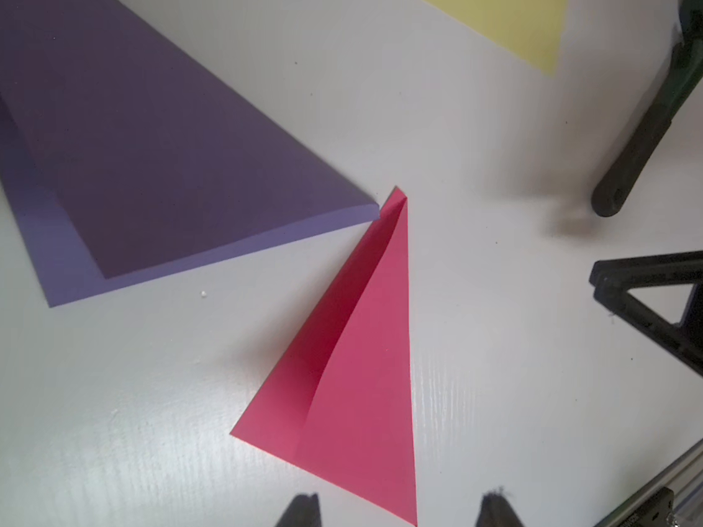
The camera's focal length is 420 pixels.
If I wanted my jaws lined up with the purple paper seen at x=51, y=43, how far would I slide sideways (cm)? Leave out the unit. Use signs: + is left. Answer: 11.7
Along the approach vector, what's the offset from the TCP to the purple paper (cm)? Leave out the unit. Answer: 9.5
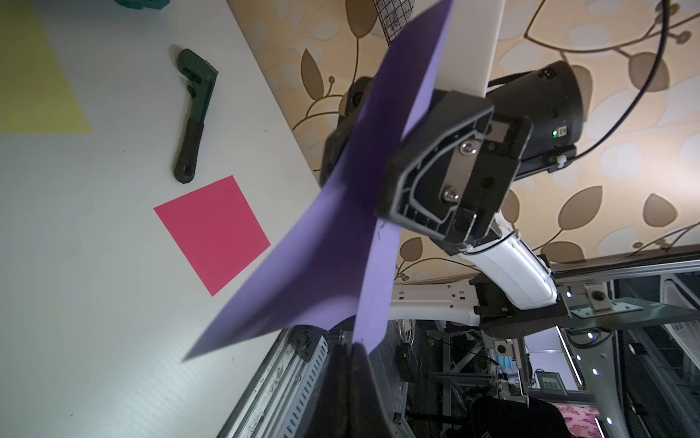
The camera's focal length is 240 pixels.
If I wanted my jaws lined up with the paper seen at x=210, y=221, how far would I slide sideways (cm)? Leave out the unit. Count left as positive. Answer: 22.8
Along the approach vector, what's the offset from the TCP to the paper seen at x=210, y=221 (cm)? Leave out the unit. Answer: 29.3
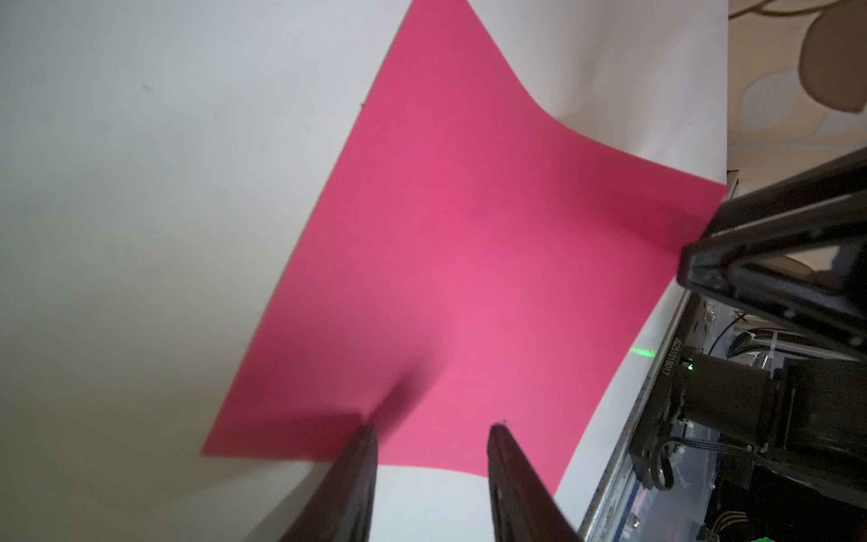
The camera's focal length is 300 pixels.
If I wanted my jaws lined up with the pink sheet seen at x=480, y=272, how far would I slide sideways (cm)? Leave out the unit. Count left as positive. Answer: -1.9
Along the approach vector, what's the offset from the TCP to the pink sheet (cm)? Leave out the unit. Answer: 4.2
